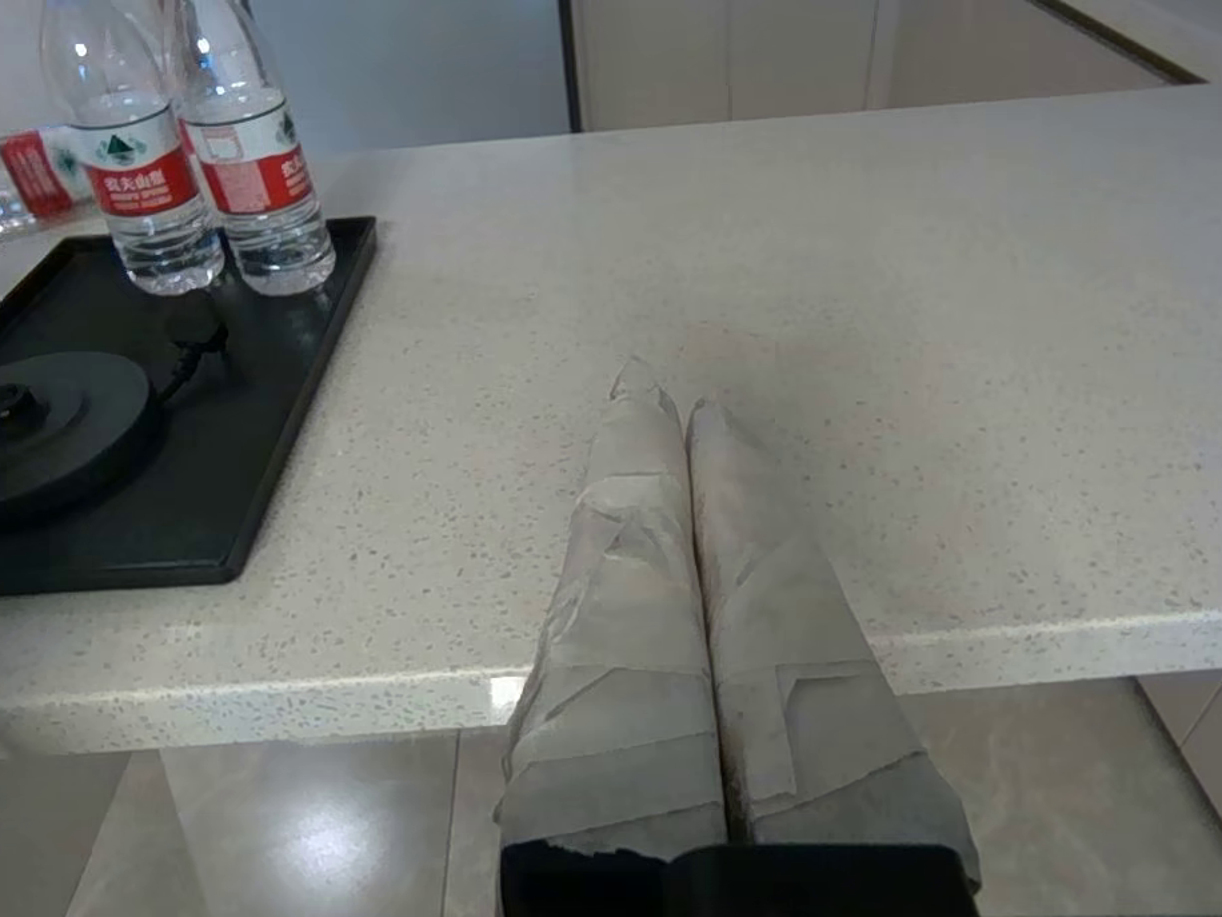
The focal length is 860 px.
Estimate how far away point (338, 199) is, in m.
0.70
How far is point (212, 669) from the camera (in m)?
0.36
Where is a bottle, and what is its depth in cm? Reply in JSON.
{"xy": [222, 78], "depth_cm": 50.3}
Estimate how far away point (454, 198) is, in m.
0.69
